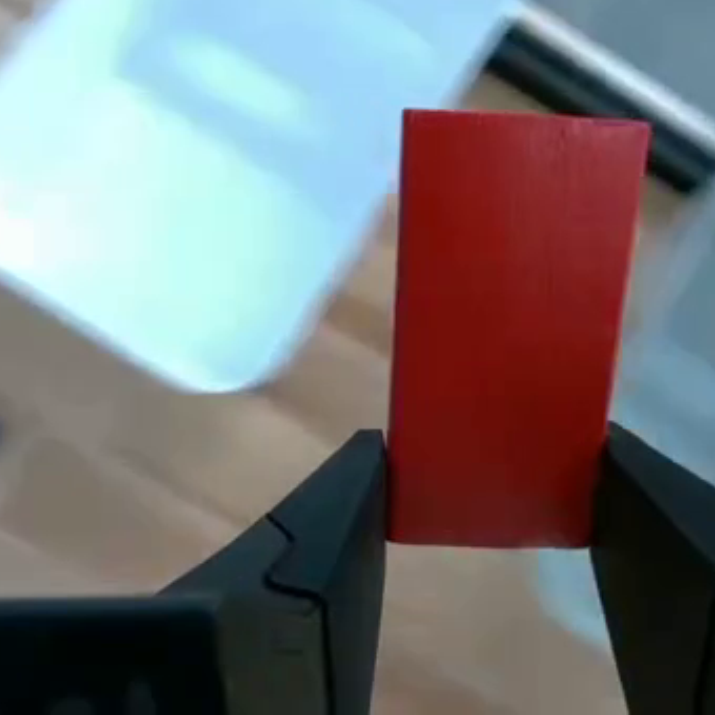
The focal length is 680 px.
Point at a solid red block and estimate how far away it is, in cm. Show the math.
Pixel: (518, 181)
Edges: (503, 546), (527, 115)
Apparent span = √((527 − 503)² + (546 − 115)²) = 432 px
Physical span ≈ 5.7 cm
Distance = focal length × physical span / apparent span = 680 × 5.7 / 432 = 9.0 cm
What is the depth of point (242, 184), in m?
0.292
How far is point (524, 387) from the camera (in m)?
0.090
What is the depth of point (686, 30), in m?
0.354
